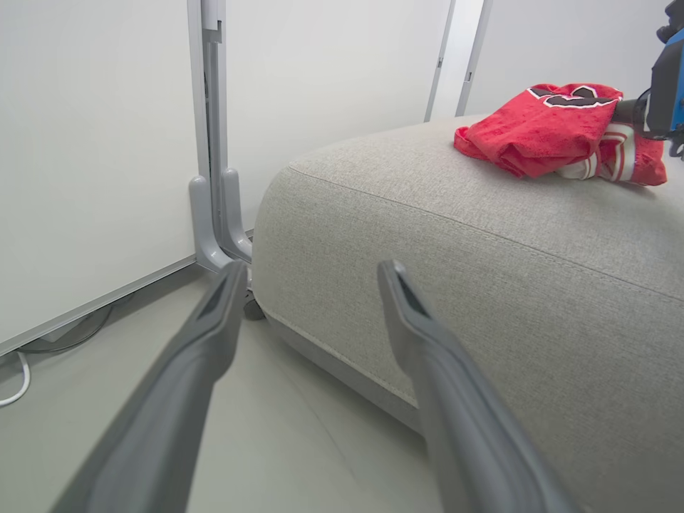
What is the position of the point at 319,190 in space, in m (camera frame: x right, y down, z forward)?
(-0.027, -0.080, 0.416)

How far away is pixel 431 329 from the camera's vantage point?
76 mm

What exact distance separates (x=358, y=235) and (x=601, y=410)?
0.26 m

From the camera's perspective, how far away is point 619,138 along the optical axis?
37.2cm

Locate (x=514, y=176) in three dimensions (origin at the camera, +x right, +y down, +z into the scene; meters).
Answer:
(0.190, -0.089, 0.387)

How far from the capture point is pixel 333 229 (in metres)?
0.40

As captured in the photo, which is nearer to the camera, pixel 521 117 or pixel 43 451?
pixel 521 117

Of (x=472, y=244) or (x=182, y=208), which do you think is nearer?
(x=472, y=244)

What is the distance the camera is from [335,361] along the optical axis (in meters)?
0.48

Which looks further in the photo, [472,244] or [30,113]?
[30,113]

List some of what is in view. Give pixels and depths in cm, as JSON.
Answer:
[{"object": "grey seat", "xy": [509, 286], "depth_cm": 31.0}, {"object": "metal post", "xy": [211, 143], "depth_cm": 64.7}, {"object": "red jersey", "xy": [537, 132], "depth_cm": 34.3}]

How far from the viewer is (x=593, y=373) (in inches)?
11.22

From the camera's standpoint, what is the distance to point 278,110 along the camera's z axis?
0.75 m

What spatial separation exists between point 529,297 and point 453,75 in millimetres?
1297

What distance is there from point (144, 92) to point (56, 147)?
15.0 cm

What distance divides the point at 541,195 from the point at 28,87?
1.960 ft

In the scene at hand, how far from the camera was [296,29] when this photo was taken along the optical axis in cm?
70.0

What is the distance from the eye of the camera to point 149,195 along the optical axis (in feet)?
1.88
